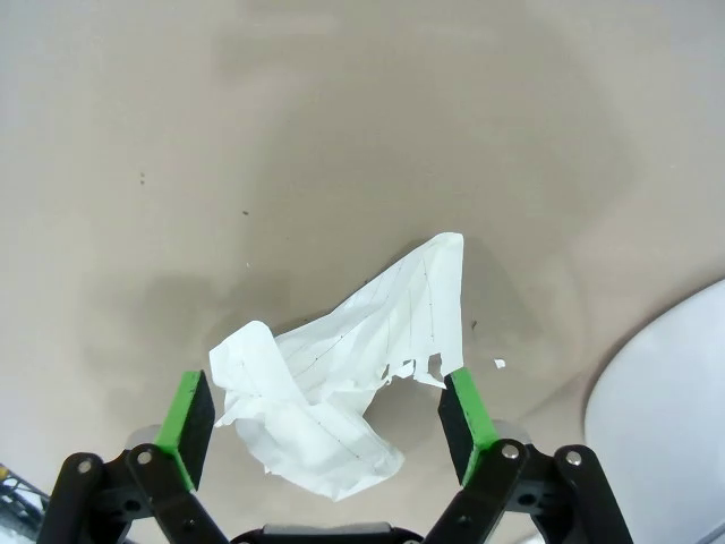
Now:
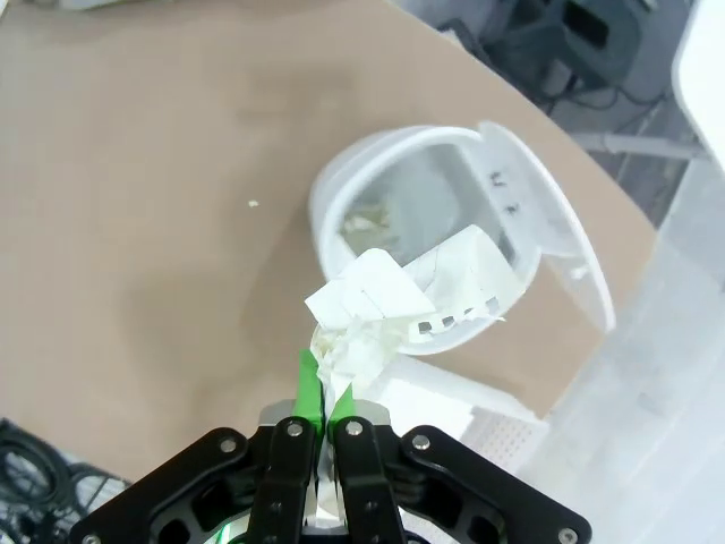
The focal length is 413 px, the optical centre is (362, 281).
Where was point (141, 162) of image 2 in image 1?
[246, 239]
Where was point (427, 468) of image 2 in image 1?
on the gripper
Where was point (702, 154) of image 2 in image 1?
out of view
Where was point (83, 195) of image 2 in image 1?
[101, 280]
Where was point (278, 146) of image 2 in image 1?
[600, 268]
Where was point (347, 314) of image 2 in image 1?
moved
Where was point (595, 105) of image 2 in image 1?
out of view
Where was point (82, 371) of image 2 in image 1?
hidden
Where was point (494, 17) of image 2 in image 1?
out of view
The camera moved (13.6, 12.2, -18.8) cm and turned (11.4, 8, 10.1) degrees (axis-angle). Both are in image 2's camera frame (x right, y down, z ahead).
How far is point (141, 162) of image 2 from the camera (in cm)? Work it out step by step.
In image 1: (246, 239)
Lens distortion: too large to triangulate
Estimated depth: about 30.9 cm
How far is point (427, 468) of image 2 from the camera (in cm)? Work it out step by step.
In image 1: it moves with the camera, so can't triangulate
Estimated depth: about 9.3 cm
